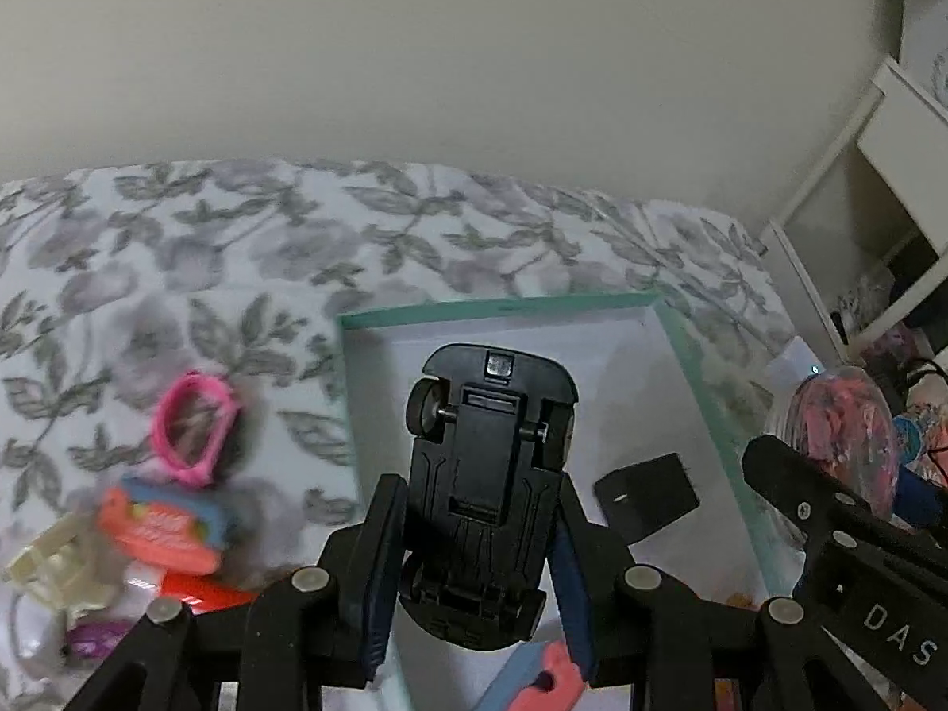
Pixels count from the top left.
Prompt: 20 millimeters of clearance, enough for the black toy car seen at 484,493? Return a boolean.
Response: false

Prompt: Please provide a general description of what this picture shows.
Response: A black gripper holds a toy car with its underside facing the camera above a shallow white box with green edges, which rests on floral fabric among various small colourful items.

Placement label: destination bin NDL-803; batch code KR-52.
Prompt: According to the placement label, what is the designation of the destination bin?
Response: The destination bin is NDL-803.

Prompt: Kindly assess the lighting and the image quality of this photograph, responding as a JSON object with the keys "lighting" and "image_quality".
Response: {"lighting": "dim and muted", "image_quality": "somewhat soft and grainy"}

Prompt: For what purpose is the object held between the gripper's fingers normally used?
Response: It is normally used as a plaything.

